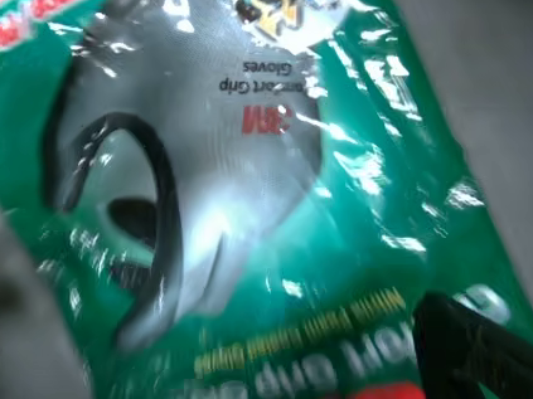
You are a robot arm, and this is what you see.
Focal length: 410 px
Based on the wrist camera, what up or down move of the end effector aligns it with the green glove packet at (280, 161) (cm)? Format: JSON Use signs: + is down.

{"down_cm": -2.5}

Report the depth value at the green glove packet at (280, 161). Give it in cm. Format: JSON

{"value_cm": 11.4}

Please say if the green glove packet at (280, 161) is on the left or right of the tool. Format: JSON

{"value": "right"}

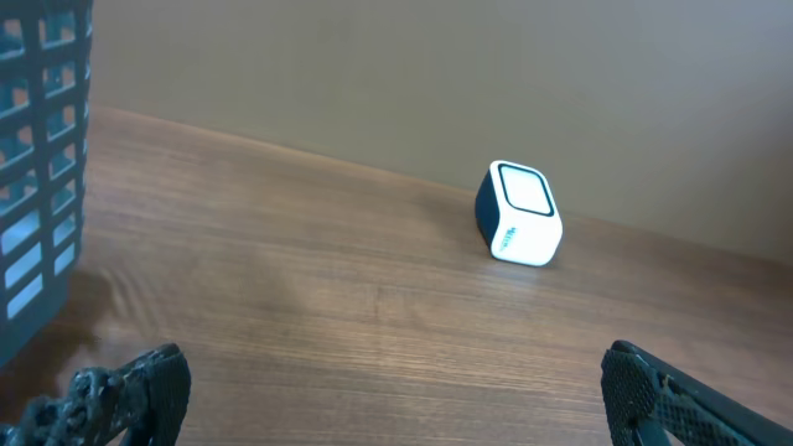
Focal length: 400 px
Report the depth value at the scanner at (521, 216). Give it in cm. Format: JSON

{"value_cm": 48.8}

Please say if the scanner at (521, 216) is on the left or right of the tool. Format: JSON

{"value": "right"}

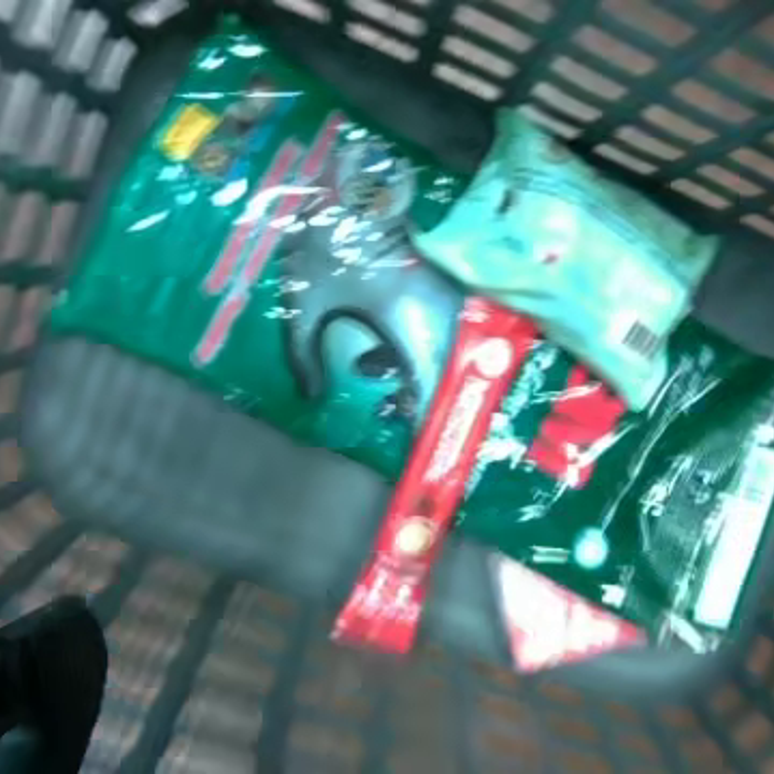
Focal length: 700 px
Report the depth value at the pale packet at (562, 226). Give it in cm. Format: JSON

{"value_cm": 28.5}

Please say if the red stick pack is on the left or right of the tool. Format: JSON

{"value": "left"}

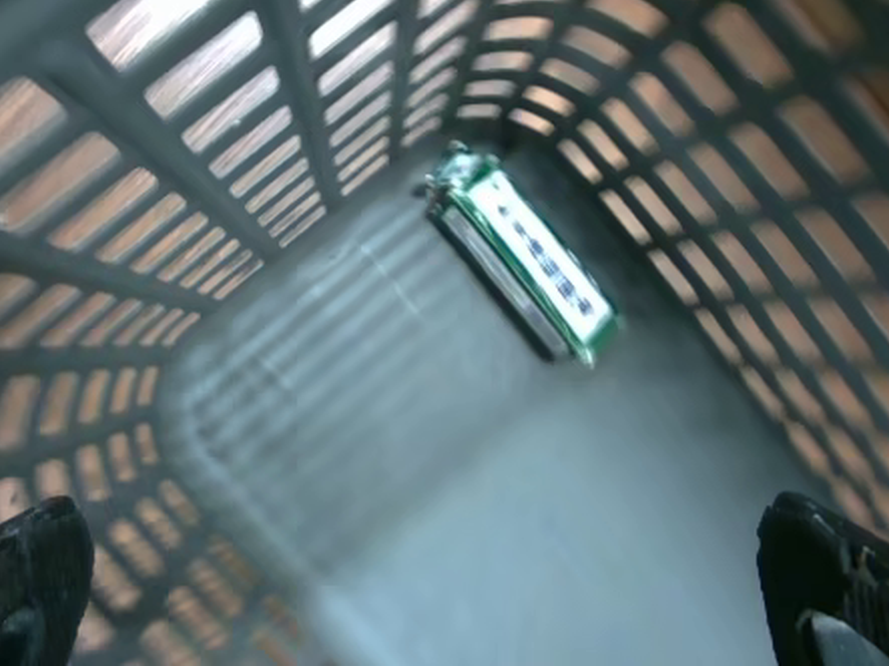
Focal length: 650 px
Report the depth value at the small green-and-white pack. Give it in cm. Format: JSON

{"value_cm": 28.6}

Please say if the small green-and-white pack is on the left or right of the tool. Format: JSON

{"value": "right"}

